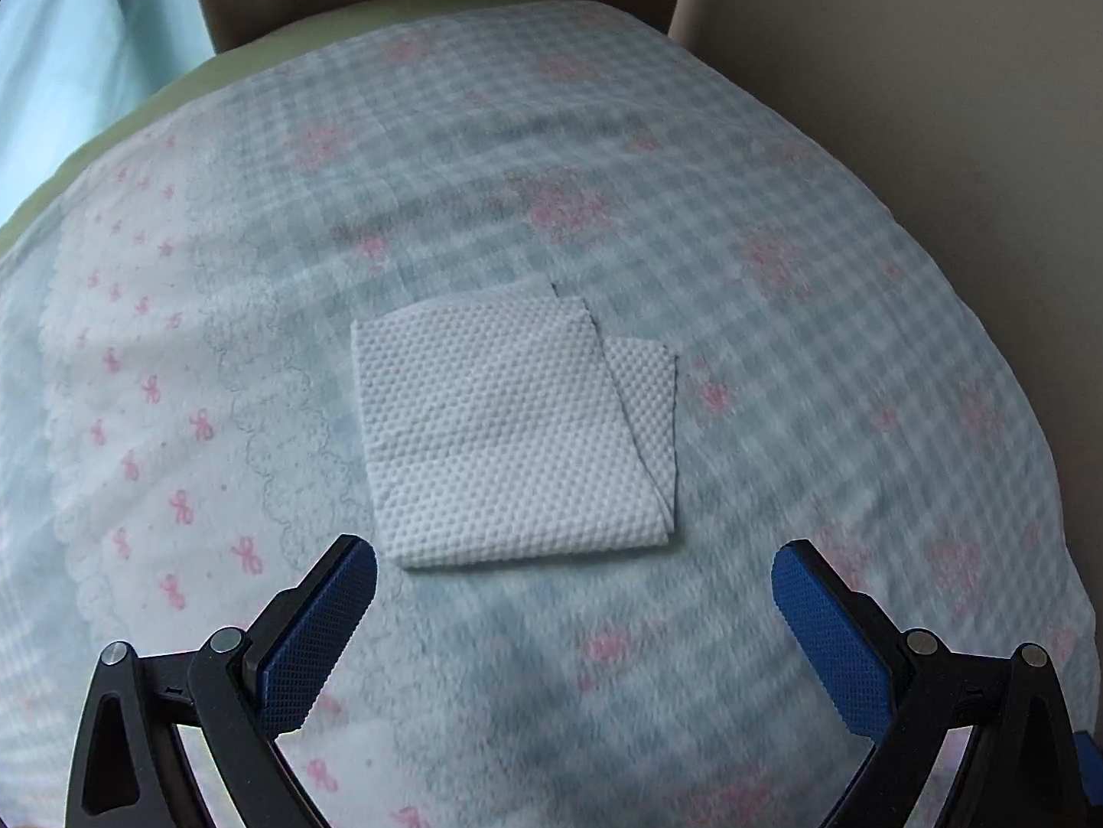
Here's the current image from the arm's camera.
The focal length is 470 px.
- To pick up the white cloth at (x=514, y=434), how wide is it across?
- 11.9 cm
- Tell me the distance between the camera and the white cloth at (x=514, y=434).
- 16.6 cm
